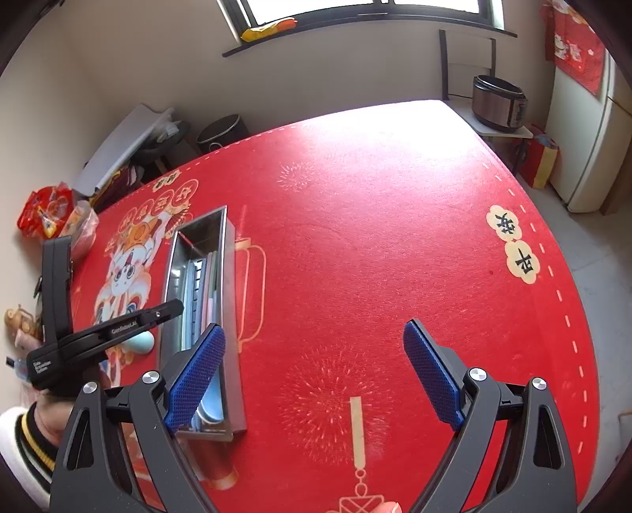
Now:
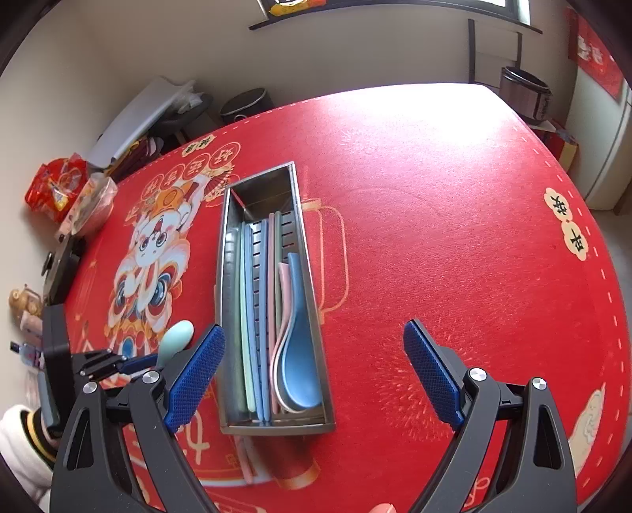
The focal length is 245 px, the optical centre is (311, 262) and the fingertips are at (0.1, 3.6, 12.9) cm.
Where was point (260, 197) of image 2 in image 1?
[206, 236]
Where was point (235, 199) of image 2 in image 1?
[183, 240]
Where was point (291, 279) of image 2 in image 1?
[213, 313]
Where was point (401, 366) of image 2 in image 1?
[301, 394]
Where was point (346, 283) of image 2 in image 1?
[261, 317]
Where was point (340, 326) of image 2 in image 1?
[253, 355]
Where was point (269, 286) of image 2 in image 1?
[202, 318]
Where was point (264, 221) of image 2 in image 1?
[204, 260]
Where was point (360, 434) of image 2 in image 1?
[267, 449]
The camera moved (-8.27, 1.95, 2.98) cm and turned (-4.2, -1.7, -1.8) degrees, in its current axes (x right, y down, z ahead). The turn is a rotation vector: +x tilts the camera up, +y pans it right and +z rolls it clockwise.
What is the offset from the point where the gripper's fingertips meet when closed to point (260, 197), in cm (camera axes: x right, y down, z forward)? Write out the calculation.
In image 1: (206, 236)
Lens distortion: too large to triangulate
Estimated depth ≈ 31.8 cm
Right of the camera ≈ -6.9 cm
Down from the camera ≈ -8.8 cm
Offset = (right, down, depth) - fingertips = (-6.9, -8.8, 31.8) - (0.1, 3.6, 12.9) = (-7.0, -12.4, 18.9) cm
Would closing now pinch that exact spot? no
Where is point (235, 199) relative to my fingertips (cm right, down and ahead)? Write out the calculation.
In image 1: (183, 240)
Lens distortion: too large to triangulate
Estimated depth ≈ 30.4 cm
Right of the camera ≈ -10.0 cm
Down from the camera ≈ -8.2 cm
Offset = (right, down, depth) - fingertips = (-10.0, -8.2, 30.4) - (0.1, 3.6, 12.9) = (-10.1, -11.8, 17.5) cm
Would closing now pinch that exact spot? no
